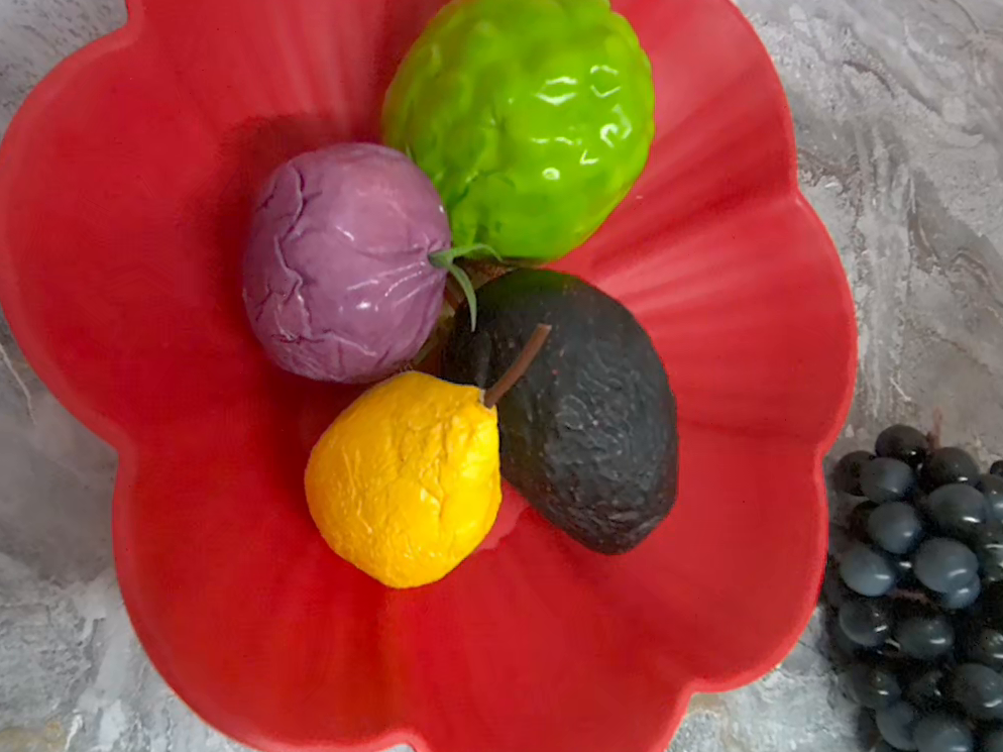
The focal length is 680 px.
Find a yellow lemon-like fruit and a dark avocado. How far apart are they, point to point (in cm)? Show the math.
Yellow lemon-like fruit: pixel (403, 472), depth ≈ 16.4 cm
Dark avocado: pixel (590, 409), depth ≈ 18.3 cm
Gap in the image plane ≈ 5.2 cm
Depth gap = 18.3 − 16.4 = 1.9 cm
Total distance = √(gap in the image plane² + depth gap²) = √(5.2² + 1.9²) = 5.5 cm
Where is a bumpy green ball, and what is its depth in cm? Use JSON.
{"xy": [524, 85], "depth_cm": 16.9}
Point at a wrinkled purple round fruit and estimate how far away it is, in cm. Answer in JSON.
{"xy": [348, 220], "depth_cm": 16.0}
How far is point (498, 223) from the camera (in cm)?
19.2
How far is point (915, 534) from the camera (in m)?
0.252
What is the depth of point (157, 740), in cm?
18.2
